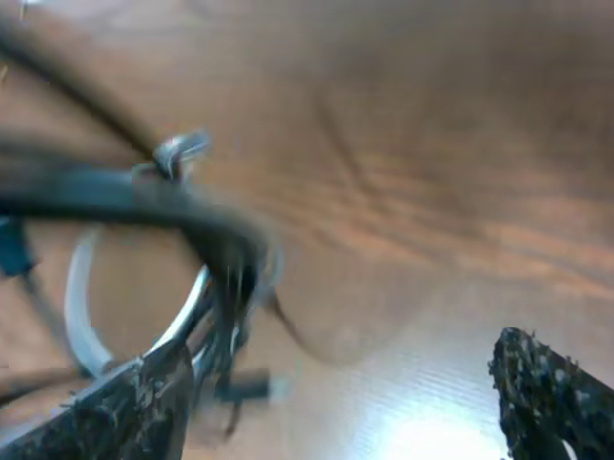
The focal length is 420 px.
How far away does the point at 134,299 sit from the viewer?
432mm

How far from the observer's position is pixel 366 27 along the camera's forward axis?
1.062ft

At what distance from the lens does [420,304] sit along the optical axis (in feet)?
0.852

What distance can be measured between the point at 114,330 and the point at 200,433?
16.0cm

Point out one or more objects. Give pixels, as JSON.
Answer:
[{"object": "blurred black cable", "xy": [95, 198]}]

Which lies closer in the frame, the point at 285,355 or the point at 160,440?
the point at 160,440

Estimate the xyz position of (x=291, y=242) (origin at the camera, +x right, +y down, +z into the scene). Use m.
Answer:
(-0.012, 0.010, 0.328)

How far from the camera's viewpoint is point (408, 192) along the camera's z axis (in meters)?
0.278

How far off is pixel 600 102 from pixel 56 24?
2.540 ft

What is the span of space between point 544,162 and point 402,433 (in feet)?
0.602

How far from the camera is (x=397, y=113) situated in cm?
29.4

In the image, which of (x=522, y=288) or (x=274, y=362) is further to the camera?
(x=274, y=362)

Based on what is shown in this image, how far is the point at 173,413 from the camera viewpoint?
0.270 feet

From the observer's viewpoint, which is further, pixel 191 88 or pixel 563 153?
pixel 191 88

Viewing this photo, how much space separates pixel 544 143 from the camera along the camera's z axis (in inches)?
9.17

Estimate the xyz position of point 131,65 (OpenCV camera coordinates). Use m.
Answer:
(-0.216, -0.203, 0.524)

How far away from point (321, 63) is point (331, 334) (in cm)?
21.9

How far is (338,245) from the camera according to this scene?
0.303m
